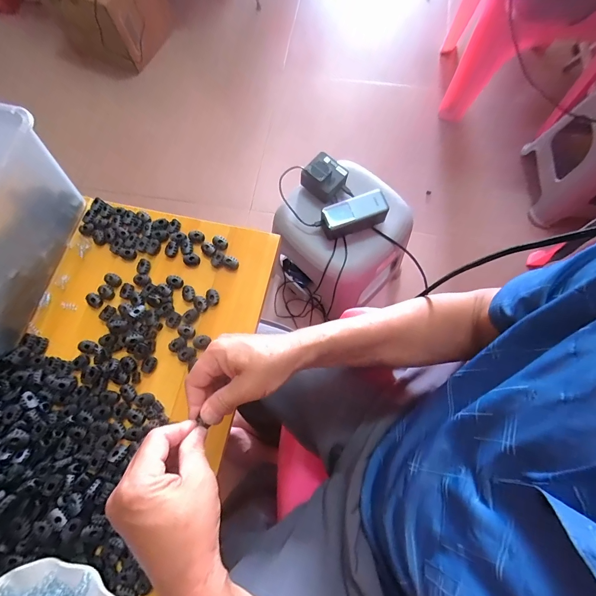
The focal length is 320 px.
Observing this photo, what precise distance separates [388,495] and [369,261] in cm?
43.9

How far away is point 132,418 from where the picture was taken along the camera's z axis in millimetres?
393

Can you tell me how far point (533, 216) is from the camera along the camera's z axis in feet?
3.287

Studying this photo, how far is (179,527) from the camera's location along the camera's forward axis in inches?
9.43

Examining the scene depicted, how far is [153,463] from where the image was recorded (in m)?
0.261

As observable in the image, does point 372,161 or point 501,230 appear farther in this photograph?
point 372,161

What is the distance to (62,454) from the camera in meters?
0.372

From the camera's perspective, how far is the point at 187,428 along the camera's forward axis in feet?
1.004

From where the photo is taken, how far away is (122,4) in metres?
1.037

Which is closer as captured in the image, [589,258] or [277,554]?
[589,258]

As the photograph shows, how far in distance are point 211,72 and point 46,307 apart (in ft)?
4.039

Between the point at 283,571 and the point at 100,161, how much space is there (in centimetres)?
141.4

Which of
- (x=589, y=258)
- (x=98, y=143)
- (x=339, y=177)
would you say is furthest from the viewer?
(x=98, y=143)

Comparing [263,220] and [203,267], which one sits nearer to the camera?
[203,267]

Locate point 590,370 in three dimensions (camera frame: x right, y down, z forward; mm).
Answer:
(188, 47, 207)

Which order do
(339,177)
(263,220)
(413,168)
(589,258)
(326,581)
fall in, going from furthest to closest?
(413,168), (263,220), (339,177), (326,581), (589,258)

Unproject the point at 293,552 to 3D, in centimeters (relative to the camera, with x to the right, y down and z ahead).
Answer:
(-0.7, 35.0, 44.2)

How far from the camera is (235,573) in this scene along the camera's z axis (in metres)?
0.442

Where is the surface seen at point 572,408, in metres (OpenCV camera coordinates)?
(0.177, 0.072, 0.207)

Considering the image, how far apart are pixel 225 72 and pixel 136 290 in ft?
4.081

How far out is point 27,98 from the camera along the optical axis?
106.2cm

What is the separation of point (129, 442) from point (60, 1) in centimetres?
143.4

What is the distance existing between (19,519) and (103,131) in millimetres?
1293
